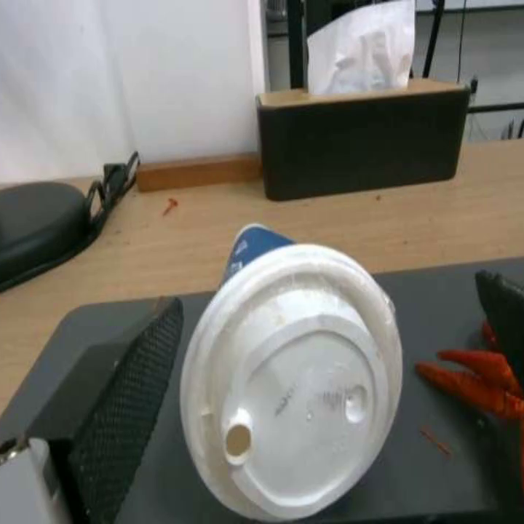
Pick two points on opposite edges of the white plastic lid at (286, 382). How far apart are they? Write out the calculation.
Physical span ≈ 8.5 cm
Endpoints: (187, 349), (394, 418)
Span in pixels = √((394 - 187)² + (418 - 349)²) = 218 px
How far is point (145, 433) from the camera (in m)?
0.093
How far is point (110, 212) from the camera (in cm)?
40.0
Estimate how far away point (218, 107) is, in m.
0.425
